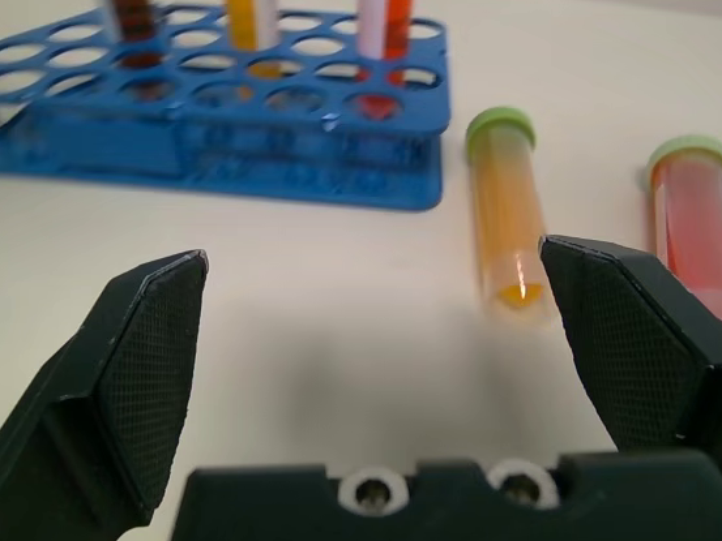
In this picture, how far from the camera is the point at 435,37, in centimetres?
27.9 cm.
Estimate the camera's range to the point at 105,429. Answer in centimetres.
6.1 cm.
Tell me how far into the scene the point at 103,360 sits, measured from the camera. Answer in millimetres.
62 mm.
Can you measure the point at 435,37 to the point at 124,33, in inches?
6.7 in.
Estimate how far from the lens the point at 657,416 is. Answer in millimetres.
71 mm.
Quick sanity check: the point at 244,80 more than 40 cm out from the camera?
No.
